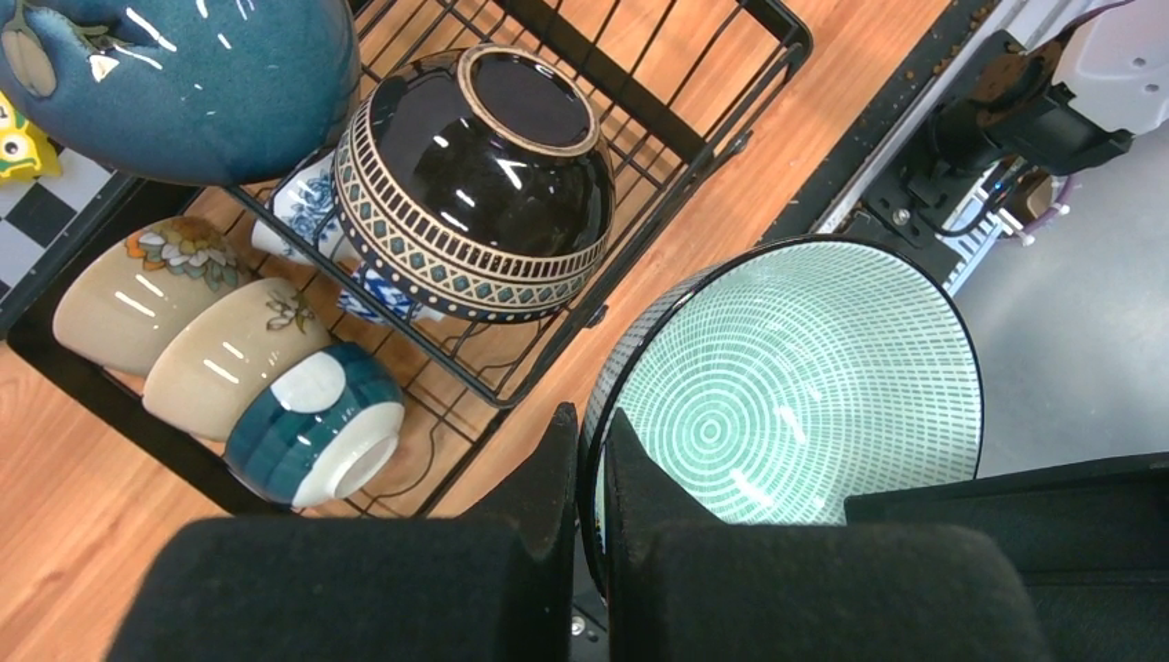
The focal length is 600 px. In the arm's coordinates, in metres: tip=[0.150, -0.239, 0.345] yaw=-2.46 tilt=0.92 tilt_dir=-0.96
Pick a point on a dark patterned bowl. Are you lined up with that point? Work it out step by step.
Dark patterned bowl: pixel (473, 168)
Spot straight below the gripper: (560, 376)
Error right in the picture ≈ -0.037 m
Error up in the picture ≈ 0.074 m
Picture right, in the arm's axes = (cos(yaw), sin(yaw)) = (cos(-2.46), sin(-2.46)) = (-0.777, -0.630)
Picture up, in the arm's axes = (-sin(yaw), cos(yaw)) = (0.630, -0.777)
Move = error right × picture right + error up × picture up = -0.037 × (-0.777, -0.630) + 0.074 × (0.630, -0.777) = (0.075, -0.034) m
Goal = tip + move = (0.150, -0.239) + (0.075, -0.034) = (0.225, -0.273) m
Distance to move = √(0.075² + (-0.034)²) = 0.082 m
Lined up (within 0.02 m)? 0.082 ≥ 0.02, so no
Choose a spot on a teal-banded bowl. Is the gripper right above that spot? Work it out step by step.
Teal-banded bowl: pixel (314, 435)
Spot straight below the gripper: (560, 376)
Error right in the picture ≈ -0.149 m
Error up in the picture ≈ -0.034 m
Picture right, in the arm's axes = (cos(yaw), sin(yaw)) = (cos(-2.46), sin(-2.46)) = (-0.777, -0.630)
Picture up, in the arm's axes = (-sin(yaw), cos(yaw)) = (0.630, -0.777)
Move = error right × picture right + error up × picture up = -0.149 × (-0.777, -0.630) + (-0.034) × (0.630, -0.777) = (0.094, 0.120) m
Goal = tip + move = (0.150, -0.239) + (0.094, 0.120) = (0.244, -0.119) m
Distance to move = √(0.094² + 0.120²) = 0.152 m
Lined up (within 0.02 m)? 0.152 ≥ 0.02, so no
